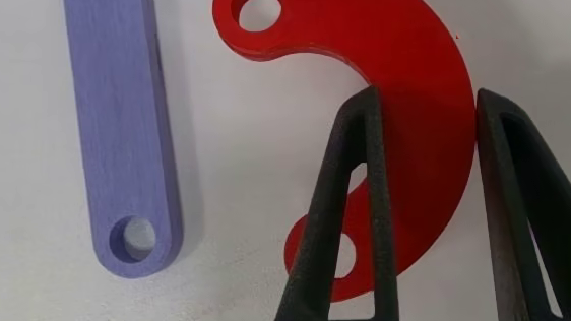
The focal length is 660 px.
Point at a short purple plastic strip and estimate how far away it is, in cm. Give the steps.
Location: (118, 84)
Opposite edges: (74, 91), (163, 79)
Size in the image = sqrt((163 - 74)^2 + (91 - 79)^2) = 90 px
True size: about 2.0 cm
Depth = focal length * true size / size in the image = 660 * 2.0 / 90 = 14.7 cm
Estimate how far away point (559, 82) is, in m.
0.149
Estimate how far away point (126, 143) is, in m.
0.143
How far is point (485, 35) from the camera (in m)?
0.152
